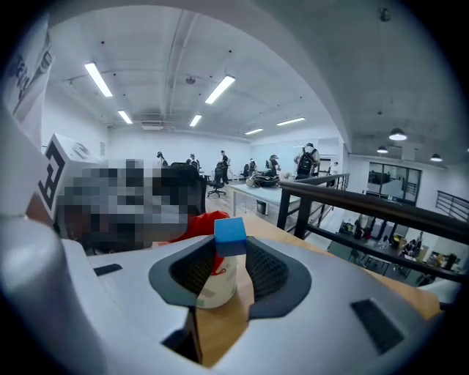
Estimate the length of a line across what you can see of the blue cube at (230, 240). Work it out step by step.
Real size: about 3.2 cm
Edge pixels: (228, 218), (232, 256)
Apparent size = sqrt((232 - 228)^2 + (256 - 218)^2) = 38 px
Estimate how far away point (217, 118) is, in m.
5.114
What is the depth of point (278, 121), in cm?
473.1
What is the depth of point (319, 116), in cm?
330.8
